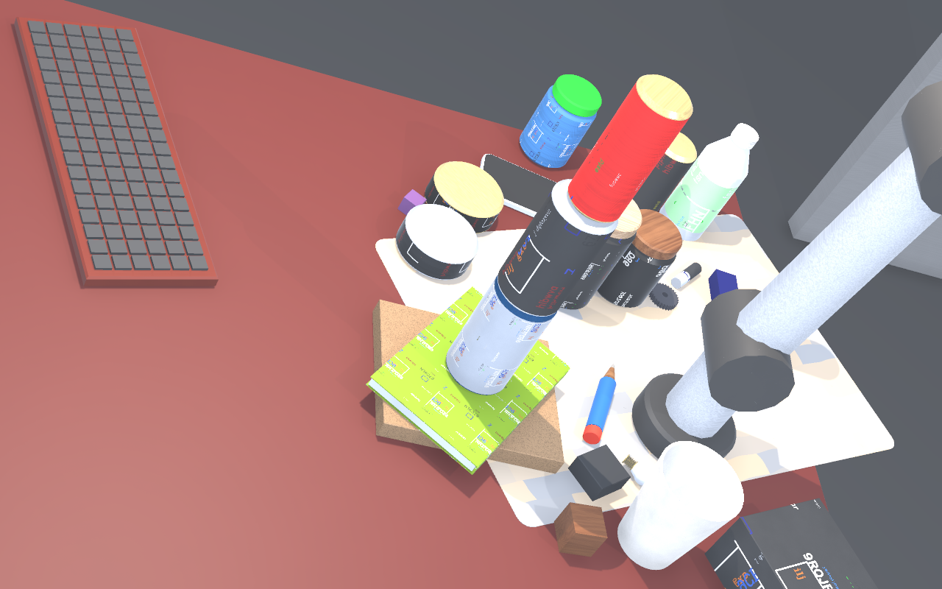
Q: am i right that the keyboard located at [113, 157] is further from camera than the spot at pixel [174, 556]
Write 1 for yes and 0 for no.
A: 1
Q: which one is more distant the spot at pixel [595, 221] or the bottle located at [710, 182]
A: The bottle located at [710, 182].
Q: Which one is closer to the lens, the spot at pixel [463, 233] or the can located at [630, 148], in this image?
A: The can located at [630, 148], by the look of it.
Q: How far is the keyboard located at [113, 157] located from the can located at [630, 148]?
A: I get 0.54 m.
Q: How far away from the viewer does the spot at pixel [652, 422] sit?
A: The camera is 1.56 m from the spot at pixel [652, 422].
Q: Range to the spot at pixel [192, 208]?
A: Looks like 1.50 m.
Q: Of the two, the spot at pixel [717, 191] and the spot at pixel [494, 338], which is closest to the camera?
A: That's the spot at pixel [494, 338].
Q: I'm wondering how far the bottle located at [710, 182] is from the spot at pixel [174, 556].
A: 0.82 m
